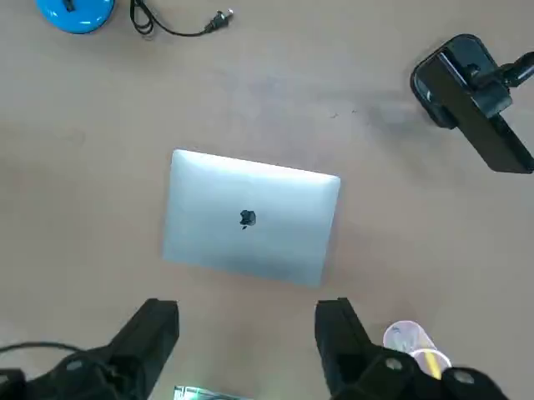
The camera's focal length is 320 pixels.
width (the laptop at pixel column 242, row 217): 212 millimeters
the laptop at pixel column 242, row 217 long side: 303 millimeters
